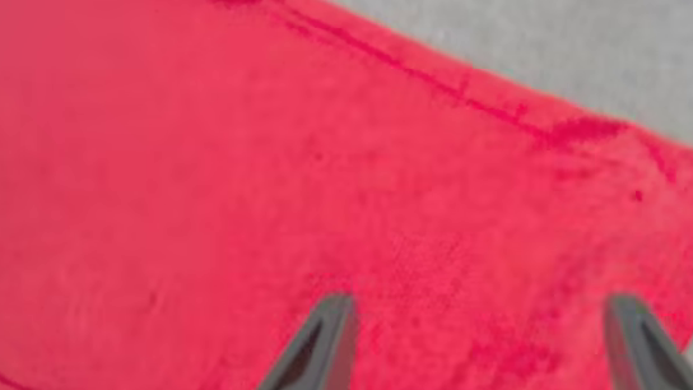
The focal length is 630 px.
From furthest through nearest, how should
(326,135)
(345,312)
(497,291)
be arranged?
1. (326,135)
2. (497,291)
3. (345,312)

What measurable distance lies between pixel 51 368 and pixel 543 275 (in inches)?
6.17

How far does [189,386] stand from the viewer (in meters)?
0.20

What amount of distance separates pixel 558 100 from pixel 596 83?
0.02 m

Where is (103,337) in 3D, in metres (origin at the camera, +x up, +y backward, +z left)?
(-0.045, -0.209, 0.076)

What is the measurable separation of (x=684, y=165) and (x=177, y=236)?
17.5cm

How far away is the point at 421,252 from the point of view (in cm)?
20.3

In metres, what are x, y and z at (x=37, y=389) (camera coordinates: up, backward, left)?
(-0.060, -0.204, 0.094)

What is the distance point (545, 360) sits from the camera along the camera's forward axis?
0.18 metres

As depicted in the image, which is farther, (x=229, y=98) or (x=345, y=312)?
(x=229, y=98)

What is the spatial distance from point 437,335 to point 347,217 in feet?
0.17

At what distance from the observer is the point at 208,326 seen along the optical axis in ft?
0.67

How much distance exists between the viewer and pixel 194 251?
8.58 inches

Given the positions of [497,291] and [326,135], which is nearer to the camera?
[497,291]

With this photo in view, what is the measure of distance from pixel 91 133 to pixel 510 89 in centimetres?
15.4

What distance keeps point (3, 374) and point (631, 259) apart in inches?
7.96

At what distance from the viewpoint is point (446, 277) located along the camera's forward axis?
19.7 centimetres

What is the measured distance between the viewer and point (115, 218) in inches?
9.10

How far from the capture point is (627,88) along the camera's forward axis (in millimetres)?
226

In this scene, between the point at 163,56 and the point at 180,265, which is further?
the point at 163,56

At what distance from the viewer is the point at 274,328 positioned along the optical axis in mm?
198

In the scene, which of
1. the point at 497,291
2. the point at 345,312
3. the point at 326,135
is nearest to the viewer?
the point at 345,312

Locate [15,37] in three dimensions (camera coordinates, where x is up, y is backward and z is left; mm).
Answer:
(62, -286, 131)
